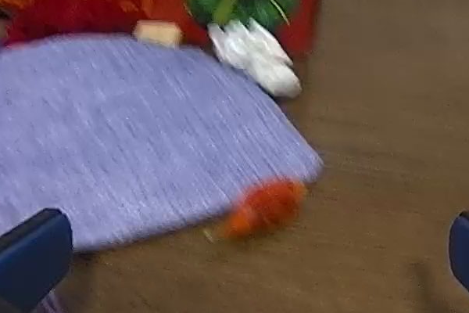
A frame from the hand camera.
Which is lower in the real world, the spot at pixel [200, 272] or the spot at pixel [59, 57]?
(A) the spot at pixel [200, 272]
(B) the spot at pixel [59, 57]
A
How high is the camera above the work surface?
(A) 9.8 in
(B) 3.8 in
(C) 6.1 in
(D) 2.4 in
C
